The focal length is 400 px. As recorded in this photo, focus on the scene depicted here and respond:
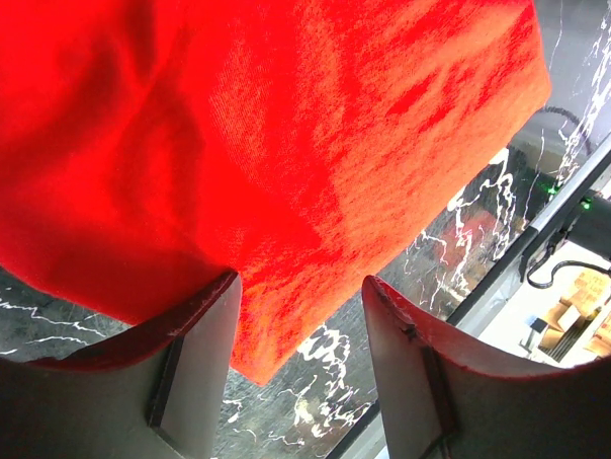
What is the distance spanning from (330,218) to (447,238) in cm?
16.2

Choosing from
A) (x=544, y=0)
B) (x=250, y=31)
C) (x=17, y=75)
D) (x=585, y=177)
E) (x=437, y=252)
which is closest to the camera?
(x=17, y=75)

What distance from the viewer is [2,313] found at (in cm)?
10.3

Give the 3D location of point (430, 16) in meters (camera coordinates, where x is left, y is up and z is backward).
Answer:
(-0.043, 0.073, -0.134)

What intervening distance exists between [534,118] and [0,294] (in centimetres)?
30.9

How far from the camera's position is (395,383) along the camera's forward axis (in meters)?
0.10

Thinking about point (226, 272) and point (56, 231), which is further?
point (226, 272)

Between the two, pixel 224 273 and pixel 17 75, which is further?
pixel 224 273

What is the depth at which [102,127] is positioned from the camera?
0.306ft

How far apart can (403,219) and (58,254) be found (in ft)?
0.43

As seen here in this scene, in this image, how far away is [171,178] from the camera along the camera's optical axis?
0.360 ft

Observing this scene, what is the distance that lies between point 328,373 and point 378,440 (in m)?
0.25

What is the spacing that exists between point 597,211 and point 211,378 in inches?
19.92

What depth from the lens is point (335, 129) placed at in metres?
0.13

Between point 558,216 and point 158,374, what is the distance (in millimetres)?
496

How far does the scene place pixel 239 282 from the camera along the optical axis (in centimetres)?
14.2

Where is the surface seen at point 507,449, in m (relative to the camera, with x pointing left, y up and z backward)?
(-0.027, -0.029, -0.052)

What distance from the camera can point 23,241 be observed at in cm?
9.4

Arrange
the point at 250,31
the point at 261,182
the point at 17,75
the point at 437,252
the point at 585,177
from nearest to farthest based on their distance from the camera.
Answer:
the point at 17,75 → the point at 250,31 → the point at 261,182 → the point at 437,252 → the point at 585,177

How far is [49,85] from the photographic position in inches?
3.25

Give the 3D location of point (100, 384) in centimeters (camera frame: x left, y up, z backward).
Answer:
(2.8, -2.1, -5.3)

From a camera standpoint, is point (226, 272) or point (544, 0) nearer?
point (226, 272)

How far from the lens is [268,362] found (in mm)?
175
